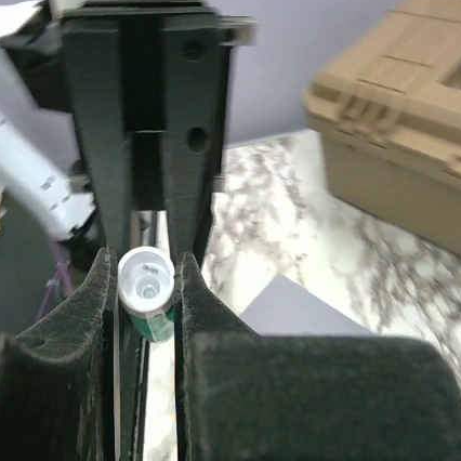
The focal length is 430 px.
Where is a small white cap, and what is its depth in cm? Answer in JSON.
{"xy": [146, 268], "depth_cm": 12.9}
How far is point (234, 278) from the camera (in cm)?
59.8
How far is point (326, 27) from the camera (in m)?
0.65
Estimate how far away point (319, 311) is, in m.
0.53
